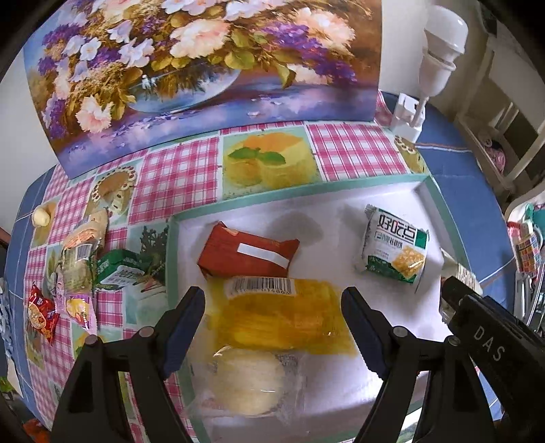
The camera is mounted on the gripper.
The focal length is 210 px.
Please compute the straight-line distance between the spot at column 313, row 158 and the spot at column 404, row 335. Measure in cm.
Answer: roughly 22.0 cm
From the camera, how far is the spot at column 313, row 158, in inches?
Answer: roughly 9.5 in
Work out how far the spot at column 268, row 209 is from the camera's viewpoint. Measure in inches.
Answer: roughly 8.1 in
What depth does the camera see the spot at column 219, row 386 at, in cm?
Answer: roughly 11.5 cm
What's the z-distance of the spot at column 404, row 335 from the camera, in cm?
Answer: roughly 6.4 cm
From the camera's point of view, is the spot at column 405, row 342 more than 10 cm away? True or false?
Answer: false
